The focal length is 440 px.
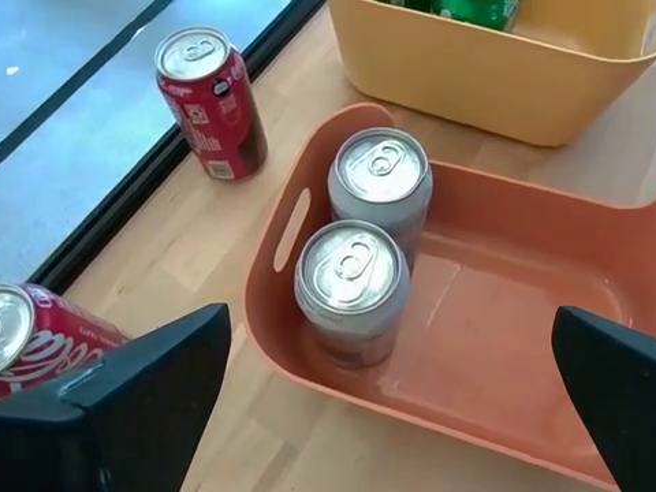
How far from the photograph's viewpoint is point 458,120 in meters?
0.422

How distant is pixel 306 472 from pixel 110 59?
1.835m

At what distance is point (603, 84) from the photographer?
321mm

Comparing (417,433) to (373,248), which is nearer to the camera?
(373,248)

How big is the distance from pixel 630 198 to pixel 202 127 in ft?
1.226

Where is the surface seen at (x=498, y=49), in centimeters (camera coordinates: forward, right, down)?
(32.7, 12.7, -14.6)

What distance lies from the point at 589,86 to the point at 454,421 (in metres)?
0.267

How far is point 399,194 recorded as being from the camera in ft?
0.858

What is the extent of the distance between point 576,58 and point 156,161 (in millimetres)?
356

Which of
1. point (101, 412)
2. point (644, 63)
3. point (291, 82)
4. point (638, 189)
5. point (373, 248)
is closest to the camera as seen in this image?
point (101, 412)

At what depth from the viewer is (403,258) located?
24.8cm

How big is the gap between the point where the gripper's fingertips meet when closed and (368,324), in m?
0.134

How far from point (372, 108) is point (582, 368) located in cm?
24.0

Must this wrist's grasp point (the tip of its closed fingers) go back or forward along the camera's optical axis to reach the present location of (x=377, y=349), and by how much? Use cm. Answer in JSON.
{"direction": "forward", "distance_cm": 18.8}

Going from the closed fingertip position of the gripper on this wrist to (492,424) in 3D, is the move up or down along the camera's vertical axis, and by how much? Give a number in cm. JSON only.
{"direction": "down", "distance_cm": 10.8}

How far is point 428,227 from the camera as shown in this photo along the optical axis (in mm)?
380

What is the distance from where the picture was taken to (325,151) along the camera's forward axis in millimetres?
303

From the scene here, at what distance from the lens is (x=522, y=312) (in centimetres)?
34.6

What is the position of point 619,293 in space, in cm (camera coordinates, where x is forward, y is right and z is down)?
(34.2, 23.1, 3.7)

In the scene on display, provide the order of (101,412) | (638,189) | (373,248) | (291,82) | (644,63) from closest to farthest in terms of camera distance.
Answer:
(101,412) < (373,248) < (644,63) < (638,189) < (291,82)

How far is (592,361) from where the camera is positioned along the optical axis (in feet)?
0.285

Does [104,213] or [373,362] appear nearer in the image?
[373,362]

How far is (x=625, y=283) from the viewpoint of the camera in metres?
0.337

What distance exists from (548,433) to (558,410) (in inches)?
0.74

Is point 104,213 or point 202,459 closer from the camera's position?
point 202,459

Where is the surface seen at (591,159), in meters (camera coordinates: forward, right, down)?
(0.406, 0.246, -0.081)

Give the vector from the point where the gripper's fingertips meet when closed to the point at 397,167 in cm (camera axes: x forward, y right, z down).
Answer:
(16.0, 3.0, -6.8)
